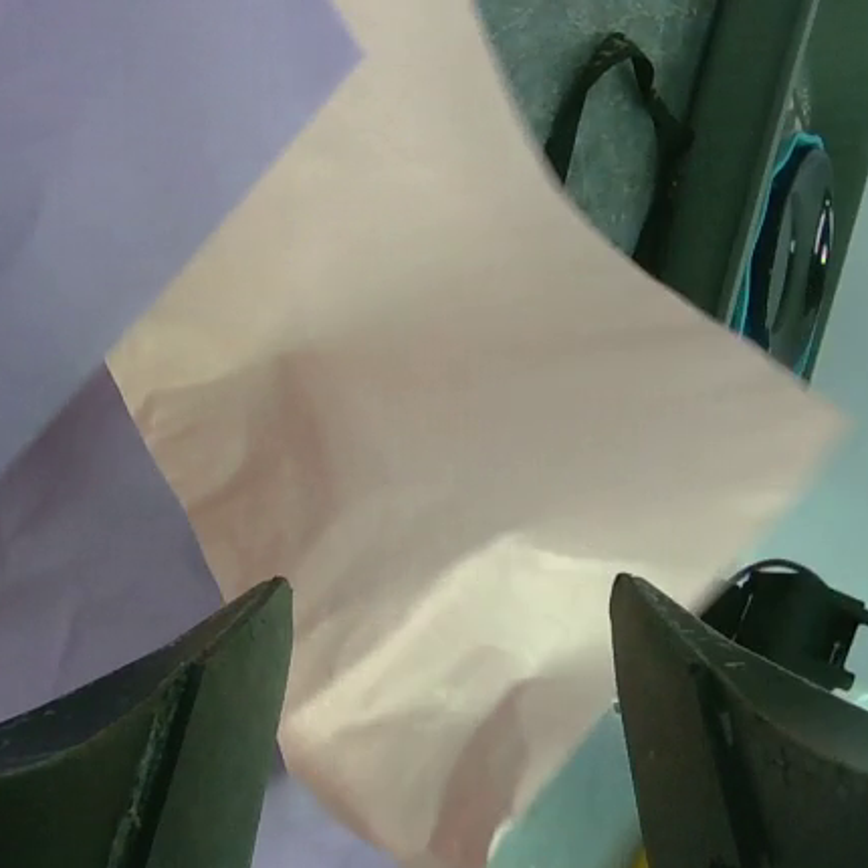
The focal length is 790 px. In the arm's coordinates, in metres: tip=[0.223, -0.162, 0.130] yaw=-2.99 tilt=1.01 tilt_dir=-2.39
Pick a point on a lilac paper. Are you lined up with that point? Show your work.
Lilac paper: pixel (17, 162)
Spot straight below the gripper: (95, 456)
Offset right in the image ≈ -0.008 m
Offset up in the image ≈ 0.076 m
Image right, in the arm's axes = (cos(yaw), sin(yaw)) = (cos(-2.99), sin(-2.99)) = (-0.989, -0.151)
Image up, in the arm's axes = (-sin(yaw), cos(yaw)) = (0.151, -0.989)
Move = offset right × image right + offset up × image up = -0.008 × (-0.989, -0.151) + 0.076 × (0.151, -0.989) = (0.019, -0.074) m
Goal = tip + move = (0.223, -0.162) + (0.019, -0.074) = (0.242, -0.236) m
Distance to move = √(0.019² + (-0.074)²) = 0.076 m
Lined up (within 0.02 m)? 0.076 ≥ 0.02, so no
